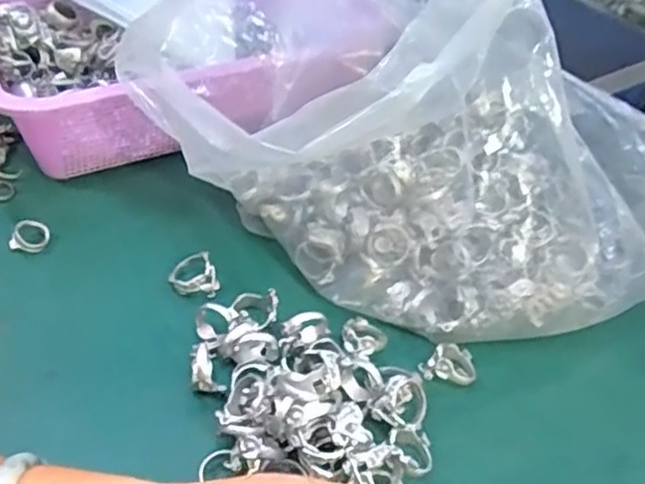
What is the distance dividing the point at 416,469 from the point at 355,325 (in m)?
0.09

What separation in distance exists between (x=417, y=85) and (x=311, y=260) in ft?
0.48

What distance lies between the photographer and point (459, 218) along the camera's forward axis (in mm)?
400

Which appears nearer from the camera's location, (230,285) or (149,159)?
(230,285)

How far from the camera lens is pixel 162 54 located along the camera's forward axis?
1.321ft

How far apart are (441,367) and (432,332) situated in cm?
2.7

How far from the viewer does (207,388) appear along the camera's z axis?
339 mm

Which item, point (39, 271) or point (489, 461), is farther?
point (39, 271)

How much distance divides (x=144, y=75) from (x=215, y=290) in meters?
0.13

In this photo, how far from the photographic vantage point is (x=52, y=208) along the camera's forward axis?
42.8cm

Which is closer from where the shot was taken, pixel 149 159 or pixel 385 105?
pixel 385 105

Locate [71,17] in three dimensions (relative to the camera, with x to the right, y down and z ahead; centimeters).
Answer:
(-19.3, -17.2, 51.5)

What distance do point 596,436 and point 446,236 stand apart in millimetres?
132

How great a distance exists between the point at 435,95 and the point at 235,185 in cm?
14.8

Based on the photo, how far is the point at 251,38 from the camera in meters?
0.42

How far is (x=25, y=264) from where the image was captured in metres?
0.39

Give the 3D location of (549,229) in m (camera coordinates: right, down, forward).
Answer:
(0.135, -0.007, 0.424)

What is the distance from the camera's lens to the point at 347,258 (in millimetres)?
399

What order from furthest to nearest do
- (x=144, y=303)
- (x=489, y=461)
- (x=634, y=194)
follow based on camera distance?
1. (x=634, y=194)
2. (x=144, y=303)
3. (x=489, y=461)

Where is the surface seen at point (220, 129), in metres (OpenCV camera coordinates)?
(-0.048, -0.053, 0.320)

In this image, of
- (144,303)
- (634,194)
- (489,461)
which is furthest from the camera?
(634,194)

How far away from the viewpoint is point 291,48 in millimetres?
436

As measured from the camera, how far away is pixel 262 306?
39.0 centimetres
